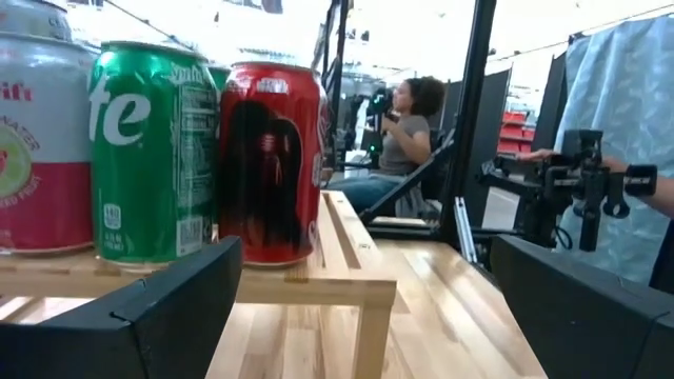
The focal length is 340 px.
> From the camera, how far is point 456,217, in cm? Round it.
78 centimeters.
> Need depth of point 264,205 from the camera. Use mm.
196 millimeters.
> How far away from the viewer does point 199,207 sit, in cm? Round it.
20 centimeters.
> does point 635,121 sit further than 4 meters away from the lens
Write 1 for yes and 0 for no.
0
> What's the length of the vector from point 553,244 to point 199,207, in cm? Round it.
91 centimeters.
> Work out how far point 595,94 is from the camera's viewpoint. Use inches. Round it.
84 inches.
